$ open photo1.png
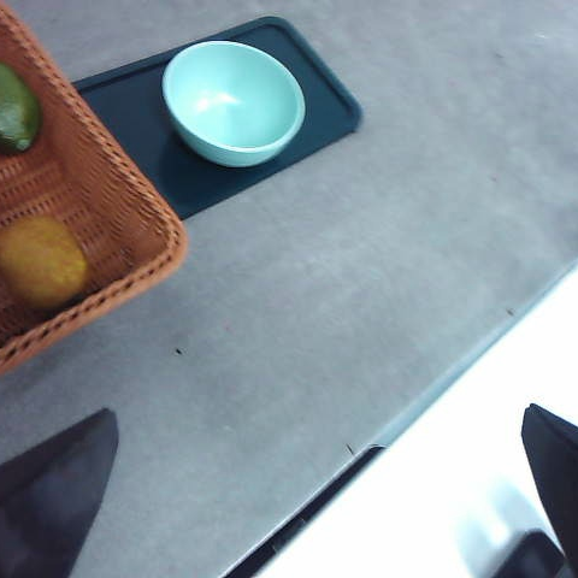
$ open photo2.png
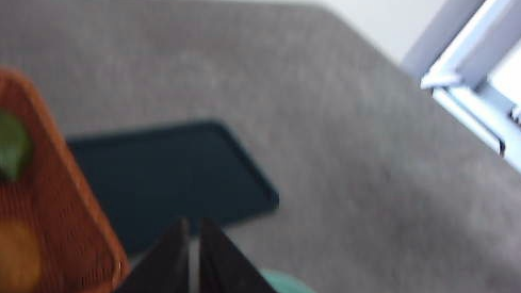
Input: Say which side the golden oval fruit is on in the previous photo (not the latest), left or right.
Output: left
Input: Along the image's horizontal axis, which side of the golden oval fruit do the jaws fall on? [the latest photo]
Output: right
